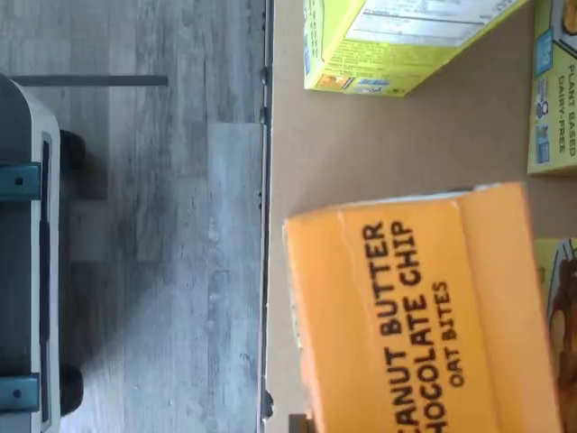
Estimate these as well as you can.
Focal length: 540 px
**distance camera the spot at pixel (x=411, y=188)
(Unit: centimeters) Return JSON.**
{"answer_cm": 26.2}

**For this image, is the spot at pixel (x=243, y=405) less than 40 centimeters away from the camera? Return JSON.**
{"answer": false}

**What's the 3D distance the spot at pixel (x=281, y=324) to the spot at pixel (x=77, y=353) (centimeters)? Return JSON.**
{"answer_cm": 81.2}

**Compared with the spot at pixel (x=447, y=307), is the spot at pixel (x=281, y=324) closer to the camera? Return JSON.**
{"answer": false}

**Please report the distance between the lens and the spot at pixel (x=285, y=309). (Unit: centimeters) Return JSON.**
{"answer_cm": 25.7}

**If you stretched a string from the spot at pixel (x=411, y=188) straight to the spot at pixel (x=243, y=405), how long would it be (centimeters)? Return JSON.**
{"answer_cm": 80.4}

